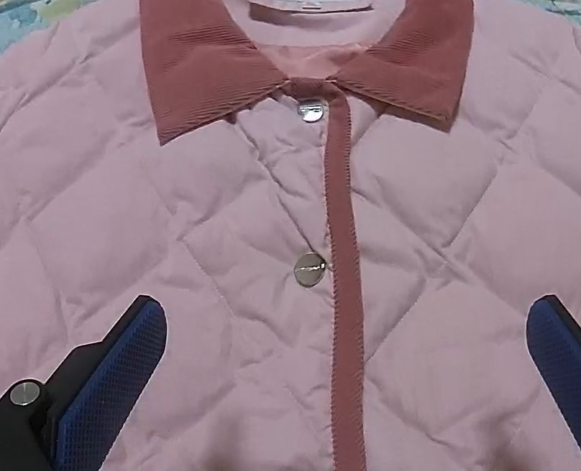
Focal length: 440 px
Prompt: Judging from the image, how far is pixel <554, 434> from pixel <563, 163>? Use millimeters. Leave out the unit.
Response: 136

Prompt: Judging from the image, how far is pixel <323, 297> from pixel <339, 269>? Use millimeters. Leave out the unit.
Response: 14

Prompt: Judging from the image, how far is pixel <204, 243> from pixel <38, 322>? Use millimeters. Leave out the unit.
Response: 97

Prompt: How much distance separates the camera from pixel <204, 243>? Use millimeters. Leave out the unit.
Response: 206

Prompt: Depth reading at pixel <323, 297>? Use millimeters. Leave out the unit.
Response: 190

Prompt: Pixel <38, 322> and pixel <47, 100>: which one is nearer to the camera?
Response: pixel <38, 322>

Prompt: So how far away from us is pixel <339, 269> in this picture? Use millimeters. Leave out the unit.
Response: 194

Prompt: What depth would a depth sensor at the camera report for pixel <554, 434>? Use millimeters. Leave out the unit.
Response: 145

